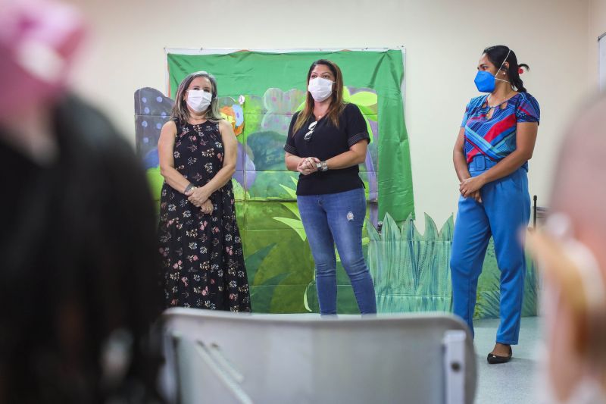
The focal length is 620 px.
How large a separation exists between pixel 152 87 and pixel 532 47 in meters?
2.80

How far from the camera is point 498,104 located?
9.46 ft

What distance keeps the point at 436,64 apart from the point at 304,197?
1997mm

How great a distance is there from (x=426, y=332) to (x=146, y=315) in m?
0.59

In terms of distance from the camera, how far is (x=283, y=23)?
15.0 feet

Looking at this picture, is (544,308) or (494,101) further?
(494,101)

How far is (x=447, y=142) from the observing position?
4.54 metres

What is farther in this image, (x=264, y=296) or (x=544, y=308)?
(x=264, y=296)

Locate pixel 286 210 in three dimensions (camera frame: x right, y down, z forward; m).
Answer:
(-0.12, 0.06, 4.39)

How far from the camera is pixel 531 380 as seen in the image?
2.64m

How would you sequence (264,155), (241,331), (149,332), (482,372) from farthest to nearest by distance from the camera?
(264,155), (482,372), (241,331), (149,332)

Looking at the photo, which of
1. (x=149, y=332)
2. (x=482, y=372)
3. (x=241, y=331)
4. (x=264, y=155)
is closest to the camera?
(x=149, y=332)

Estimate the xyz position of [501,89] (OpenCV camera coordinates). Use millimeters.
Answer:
(935, -531, 2904)

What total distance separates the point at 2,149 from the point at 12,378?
131 mm

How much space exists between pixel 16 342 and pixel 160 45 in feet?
14.8

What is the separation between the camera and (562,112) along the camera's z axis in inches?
177

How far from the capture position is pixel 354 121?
308cm

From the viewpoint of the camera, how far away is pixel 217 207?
3117mm

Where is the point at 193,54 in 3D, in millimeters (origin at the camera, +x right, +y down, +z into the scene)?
(-808, -1090, 4559)

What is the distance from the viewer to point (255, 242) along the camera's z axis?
4402 mm

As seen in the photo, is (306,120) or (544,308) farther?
(306,120)

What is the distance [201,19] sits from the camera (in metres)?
4.60

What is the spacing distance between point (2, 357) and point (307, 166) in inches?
105
